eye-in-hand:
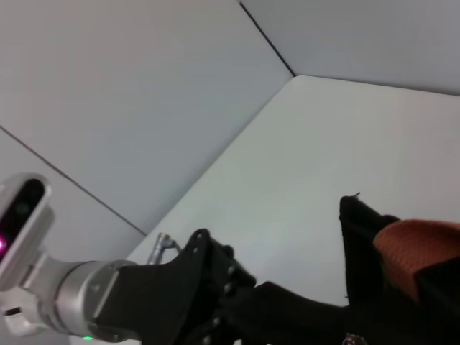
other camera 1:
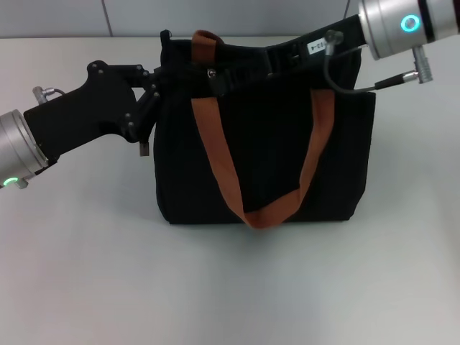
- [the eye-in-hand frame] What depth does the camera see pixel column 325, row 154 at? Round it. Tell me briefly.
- 61 cm.
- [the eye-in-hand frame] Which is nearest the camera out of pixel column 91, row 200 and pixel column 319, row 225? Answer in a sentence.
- Pixel column 319, row 225 is closer.
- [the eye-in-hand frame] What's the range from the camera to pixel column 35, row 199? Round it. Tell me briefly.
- Close to 32 cm.
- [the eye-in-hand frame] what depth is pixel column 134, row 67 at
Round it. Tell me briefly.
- Somewhere near 70 cm.
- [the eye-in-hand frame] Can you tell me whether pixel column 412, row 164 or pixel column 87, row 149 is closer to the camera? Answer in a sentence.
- It looks like pixel column 412, row 164 is nearer.
